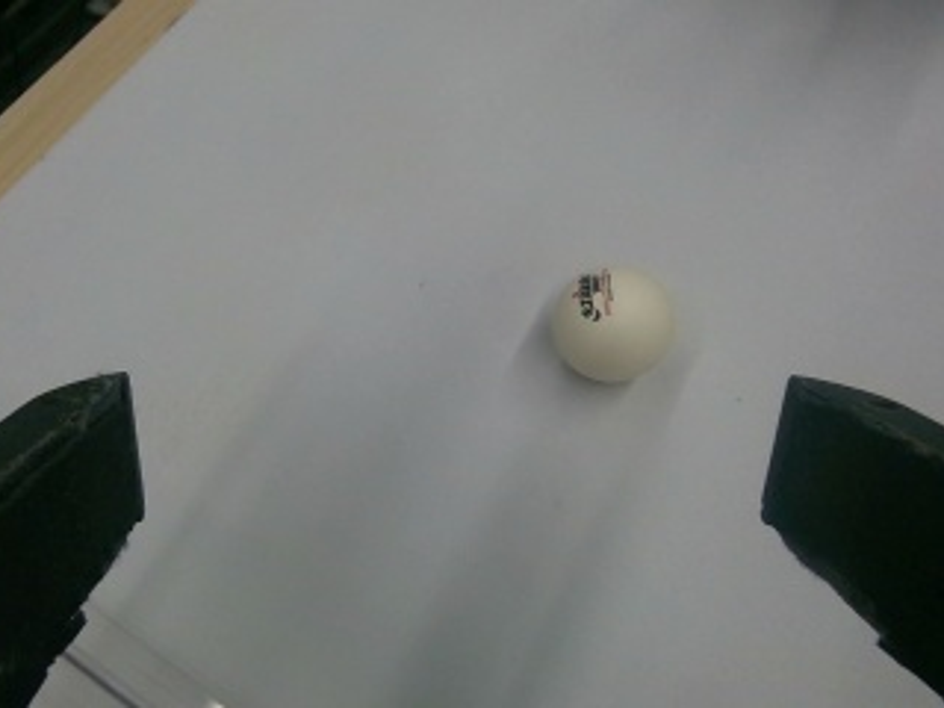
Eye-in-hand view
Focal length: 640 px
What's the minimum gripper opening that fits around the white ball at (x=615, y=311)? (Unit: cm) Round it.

Roughly 4 centimetres.

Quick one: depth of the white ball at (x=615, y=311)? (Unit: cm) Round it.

Roughly 21 centimetres.

